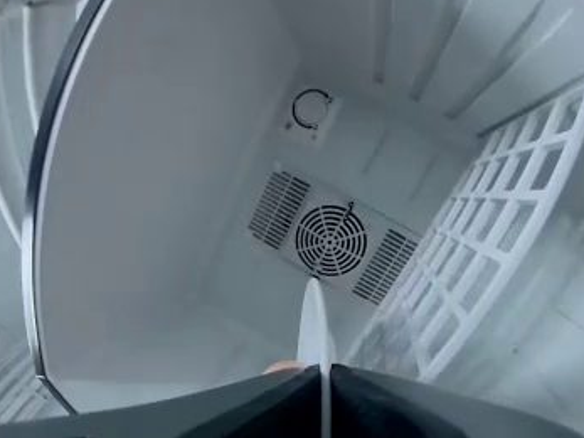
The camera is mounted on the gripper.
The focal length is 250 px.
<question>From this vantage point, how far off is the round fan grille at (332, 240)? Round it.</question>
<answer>about 28 centimeters</answer>
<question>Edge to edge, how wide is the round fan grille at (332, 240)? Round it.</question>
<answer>about 8 centimeters</answer>
